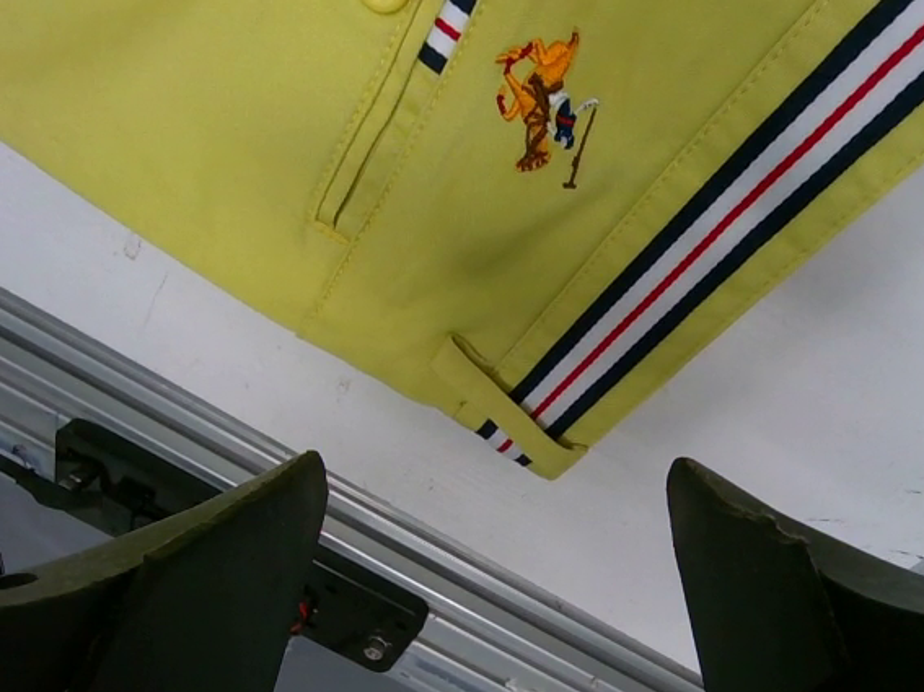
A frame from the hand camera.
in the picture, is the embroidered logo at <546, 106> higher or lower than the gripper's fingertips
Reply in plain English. In the picture, the embroidered logo at <546, 106> appears higher than the gripper's fingertips.
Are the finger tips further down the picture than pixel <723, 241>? Yes.
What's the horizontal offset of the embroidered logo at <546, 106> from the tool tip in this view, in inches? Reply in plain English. Laterally, the embroidered logo at <546, 106> lies away from the gripper tips by 0.5 inches to the right.
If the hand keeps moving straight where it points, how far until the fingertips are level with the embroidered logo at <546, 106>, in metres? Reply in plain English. The approach depth from the fingertips to the embroidered logo at <546, 106> is about 0.068 metres.
